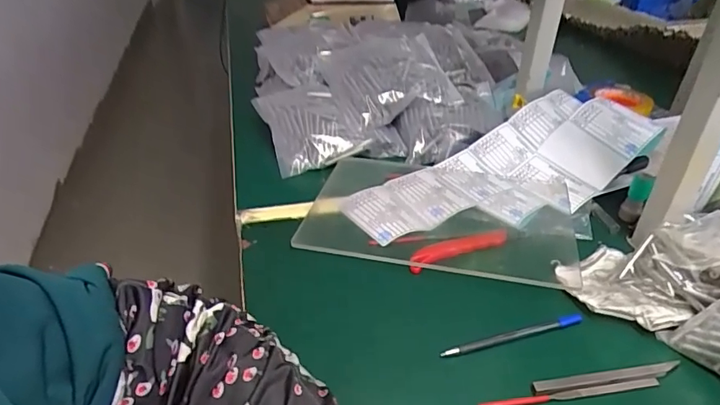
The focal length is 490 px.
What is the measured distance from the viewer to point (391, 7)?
1.280 metres

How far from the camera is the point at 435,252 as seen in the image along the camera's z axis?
1.712 ft

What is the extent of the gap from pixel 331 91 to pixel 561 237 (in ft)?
1.382

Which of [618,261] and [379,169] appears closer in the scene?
[618,261]

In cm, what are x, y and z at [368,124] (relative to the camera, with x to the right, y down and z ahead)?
(1.4, -11.5, 72.4)

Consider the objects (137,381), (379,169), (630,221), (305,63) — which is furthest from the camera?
(305,63)

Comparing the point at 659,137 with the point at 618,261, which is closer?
the point at 618,261

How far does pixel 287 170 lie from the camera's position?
690 millimetres

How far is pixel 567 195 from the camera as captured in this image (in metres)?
0.612

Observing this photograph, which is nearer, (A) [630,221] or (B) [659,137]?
(A) [630,221]

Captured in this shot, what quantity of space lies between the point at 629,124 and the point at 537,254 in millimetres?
305

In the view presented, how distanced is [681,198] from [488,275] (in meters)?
0.214

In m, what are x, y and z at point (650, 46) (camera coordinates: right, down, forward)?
(0.742, -0.399, 1.243)

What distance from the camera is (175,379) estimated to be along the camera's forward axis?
0.938 feet

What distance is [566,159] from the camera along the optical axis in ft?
2.166

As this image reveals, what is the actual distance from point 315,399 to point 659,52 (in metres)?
1.339

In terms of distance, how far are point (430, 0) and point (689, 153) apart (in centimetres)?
131.4

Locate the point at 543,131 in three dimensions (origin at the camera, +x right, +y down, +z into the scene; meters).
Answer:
(0.259, -0.100, 0.688)

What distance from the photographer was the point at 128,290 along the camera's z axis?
0.918 ft

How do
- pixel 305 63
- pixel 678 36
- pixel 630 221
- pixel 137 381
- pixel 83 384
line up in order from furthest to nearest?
pixel 678 36
pixel 305 63
pixel 630 221
pixel 137 381
pixel 83 384

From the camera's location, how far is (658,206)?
0.514 meters

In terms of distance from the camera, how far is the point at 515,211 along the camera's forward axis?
0.578 meters

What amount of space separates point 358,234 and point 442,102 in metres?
0.293
